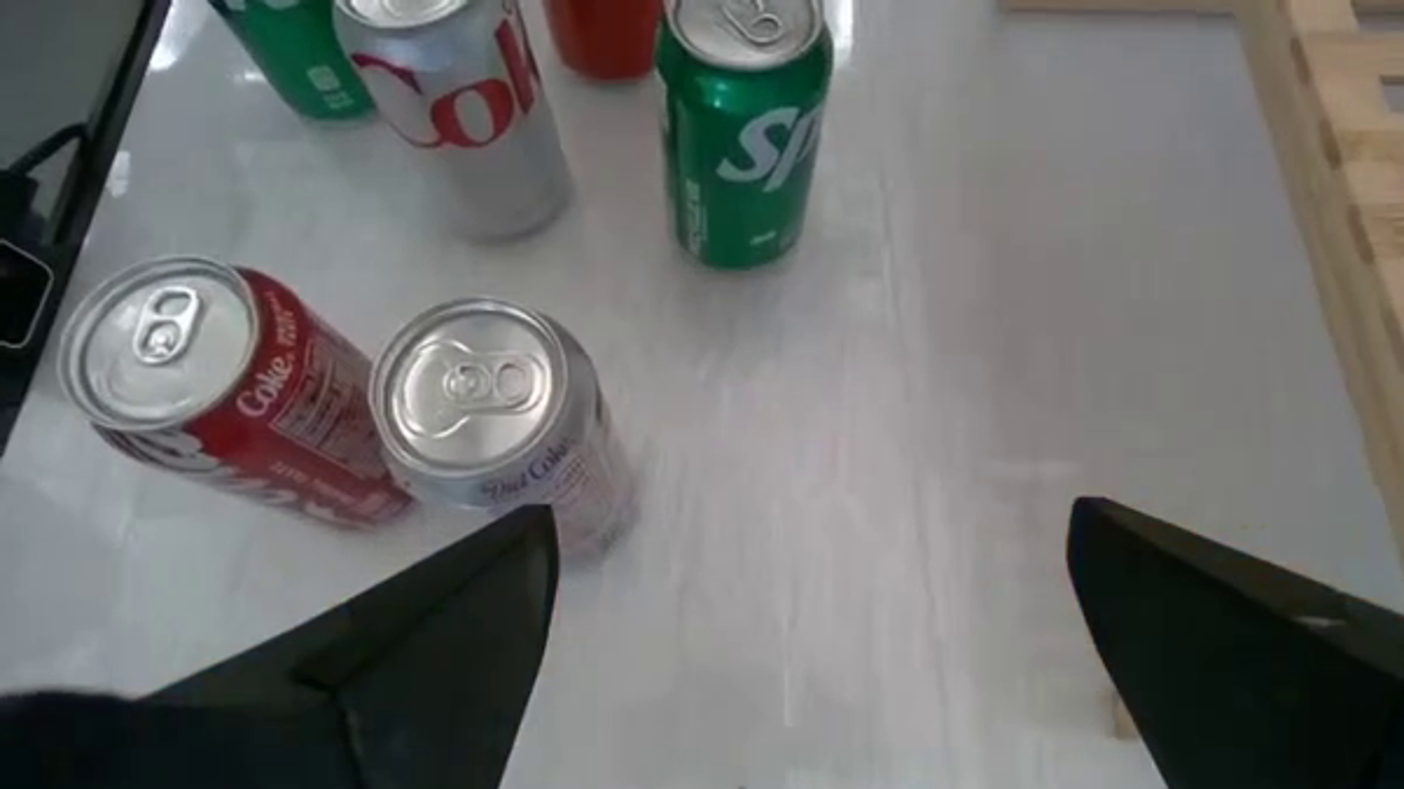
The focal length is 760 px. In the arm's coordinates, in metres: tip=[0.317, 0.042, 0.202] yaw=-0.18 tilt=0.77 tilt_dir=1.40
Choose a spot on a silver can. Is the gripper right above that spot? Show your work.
Silver can: at (496, 421)
Going straight down, the gripper lands at: (781, 674)
Gap right in the image ≈ -0.079 m
Gap up in the image ≈ 0.054 m
Image right, in the arm's axes = (cos(yaw), sin(yaw)) = (cos(-0.18), sin(-0.18)) = (0.984, -0.179)
Image up, in the arm's axes = (-sin(yaw), cos(yaw)) = (0.179, 0.984)
Move = gap right · image right + gap up · image up = -0.079 · (0.984, -0.179) + 0.054 · (0.179, 0.984) = (-0.068, 0.067) m
New position = tip + move = (0.317, 0.042) + (-0.068, 0.067) = (0.249, 0.109) m
Length of the move = √((-0.068)² + 0.067²) = 0.095 m
Lined up (within 0.02 m)? 0.095 ≥ 0.02, so no
